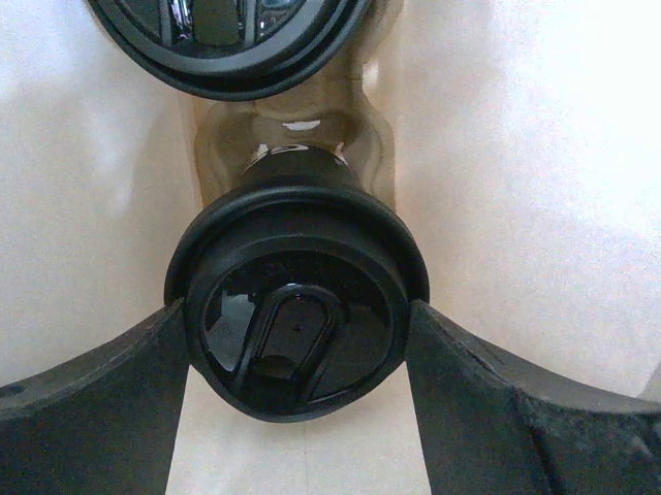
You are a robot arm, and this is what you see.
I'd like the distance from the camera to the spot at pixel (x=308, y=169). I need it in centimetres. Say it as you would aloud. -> Fifteen centimetres
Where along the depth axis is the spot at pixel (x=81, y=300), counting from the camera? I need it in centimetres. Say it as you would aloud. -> Twenty-five centimetres
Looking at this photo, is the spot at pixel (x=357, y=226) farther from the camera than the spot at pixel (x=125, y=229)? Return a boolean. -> False
